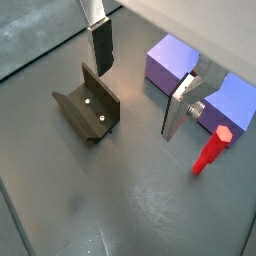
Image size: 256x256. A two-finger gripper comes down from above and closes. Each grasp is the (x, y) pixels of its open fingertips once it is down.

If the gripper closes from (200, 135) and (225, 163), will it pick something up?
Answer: Yes

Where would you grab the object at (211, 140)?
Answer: [[201, 135], [225, 160]]

